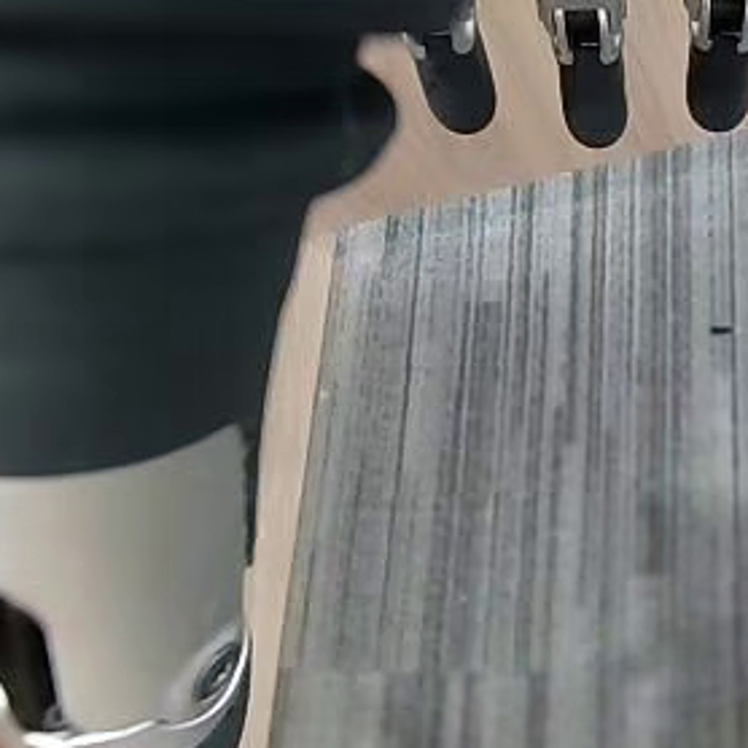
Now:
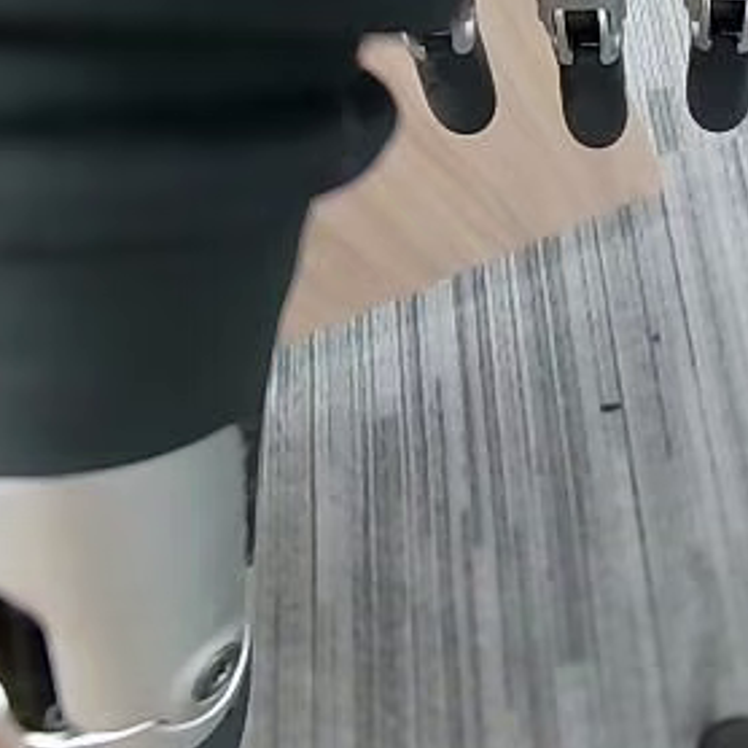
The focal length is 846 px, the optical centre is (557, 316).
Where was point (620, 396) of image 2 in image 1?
[732, 321]
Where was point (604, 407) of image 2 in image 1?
[713, 329]
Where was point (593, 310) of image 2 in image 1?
[716, 229]
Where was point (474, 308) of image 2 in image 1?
[593, 206]
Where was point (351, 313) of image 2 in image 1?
[468, 194]
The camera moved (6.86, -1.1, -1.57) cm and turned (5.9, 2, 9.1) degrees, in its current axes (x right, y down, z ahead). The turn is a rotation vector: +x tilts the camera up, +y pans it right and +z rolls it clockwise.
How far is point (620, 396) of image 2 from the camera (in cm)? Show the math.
In image 1: (732, 321)
Lens distortion: small
Corrected for the turn = (732, 321) rotated by (-5.9, -2, -9.1) degrees = (708, 382)
Shift in x = 708 - 620 = 88 px
Pixels from centre = 708 - 557 = 151 px
Depth = (focal length * move right - pixels from centre * move ahead) / shift = (846 * 6.86 - 151 * (-1.57)) / 88 = (5803.56 - (-237.07)) / 88 = 6040.63 / 88 = 68.6 cm
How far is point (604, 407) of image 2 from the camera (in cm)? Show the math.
In image 1: (713, 329)
Lens distortion: small
Corrected for the turn = (713, 329) rotated by (-5.9, -2, -9.1) degrees = (691, 393)
Shift in x = 691 - 604 = 87 px
Pixels from centre = 691 - 557 = 134 px
Depth = (focal length * move right - pixels from centre * move ahead) / shift = (846 * 6.86 - 134 * (-1.57)) / 87 = (5803.56 - (-210.38)) / 87 = 6013.94 / 87 = 69.1 cm
